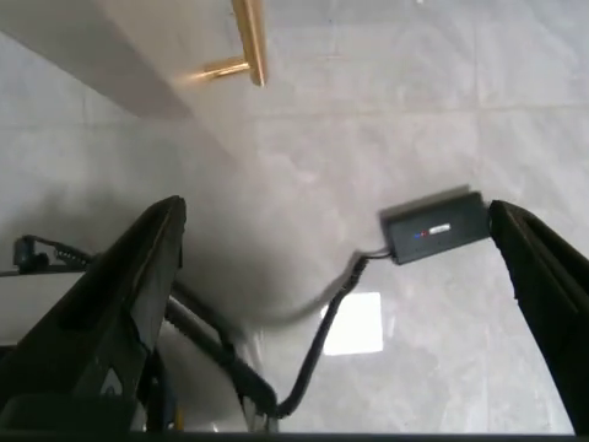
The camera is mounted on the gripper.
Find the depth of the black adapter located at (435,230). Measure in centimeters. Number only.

78.5

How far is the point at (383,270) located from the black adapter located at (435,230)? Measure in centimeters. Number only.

13.2

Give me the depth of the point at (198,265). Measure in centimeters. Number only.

82.7

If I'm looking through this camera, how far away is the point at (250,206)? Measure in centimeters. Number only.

81.6

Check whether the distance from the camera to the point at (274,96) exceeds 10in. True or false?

True.

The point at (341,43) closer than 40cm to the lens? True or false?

False.

